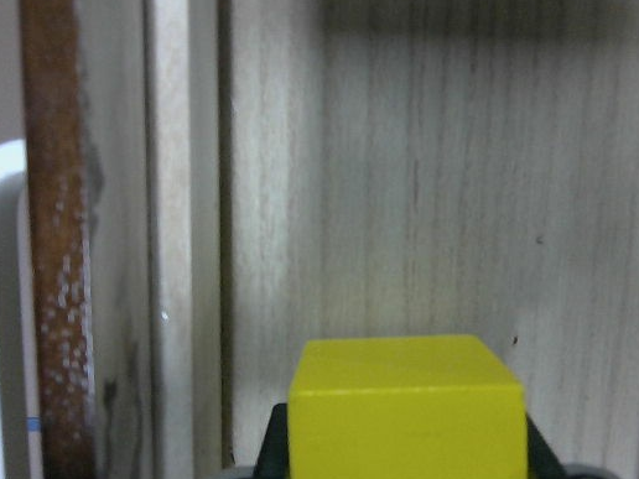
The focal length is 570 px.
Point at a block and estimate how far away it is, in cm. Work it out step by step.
Pixel: (408, 425)
Edge pixels: (289, 429), (525, 429)
Size in pixels = 525 - 289 = 236 px
Physical size ≈ 5.0 cm
Distance from the camera = focal length × physical size / size in pixels = 570 × 5.0 / 236 = 12.1 cm
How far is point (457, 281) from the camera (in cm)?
16.9
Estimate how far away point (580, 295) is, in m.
0.17
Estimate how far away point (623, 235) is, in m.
0.17
